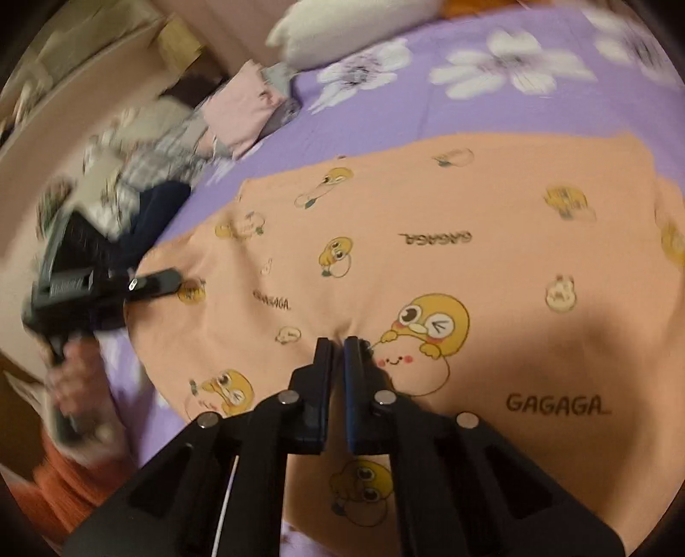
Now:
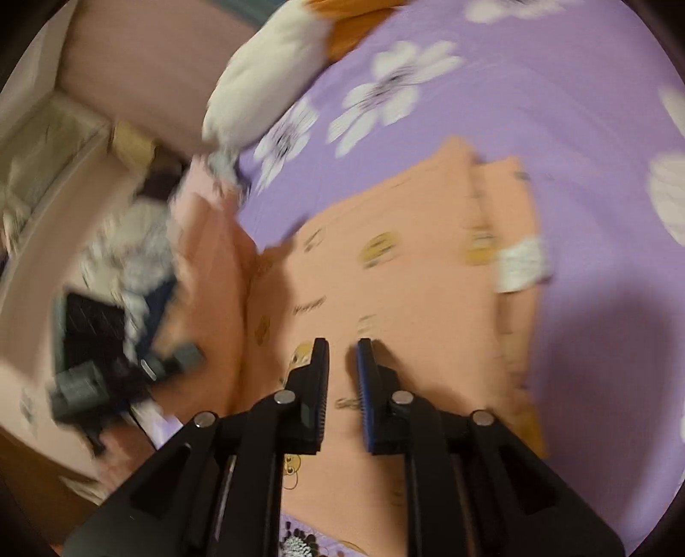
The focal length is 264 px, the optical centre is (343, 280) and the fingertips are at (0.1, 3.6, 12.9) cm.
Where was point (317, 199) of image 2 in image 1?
[424, 127]
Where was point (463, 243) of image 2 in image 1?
[658, 236]
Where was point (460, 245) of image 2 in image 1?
[655, 237]
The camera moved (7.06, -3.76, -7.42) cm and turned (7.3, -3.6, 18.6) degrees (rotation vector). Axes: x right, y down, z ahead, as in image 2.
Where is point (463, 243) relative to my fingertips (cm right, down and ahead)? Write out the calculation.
In image 1: (658, 236)
Lens distortion: too large to triangulate
Depth by eye ≈ 11.8 cm
Right of the camera ≈ 5.8 cm
Down from the camera ≈ -1.8 cm
Offset = (right, down, depth) − fingertips = (5.8, -1.8, 11.8) − (0.1, 3.6, 12.9) = (5.7, -5.4, -1.1) cm
Is that point where the fingertips would close? no
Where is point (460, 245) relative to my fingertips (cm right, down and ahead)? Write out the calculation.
In image 1: (655, 237)
Lens distortion: too large to triangulate
Depth by eye ≈ 11.9 cm
Right of the camera ≈ 5.7 cm
Down from the camera ≈ -1.7 cm
Offset = (right, down, depth) − fingertips = (5.7, -1.7, 11.9) − (0.1, 3.6, 12.9) = (5.6, -5.3, -1.0) cm
Is that point where the fingertips would close? no
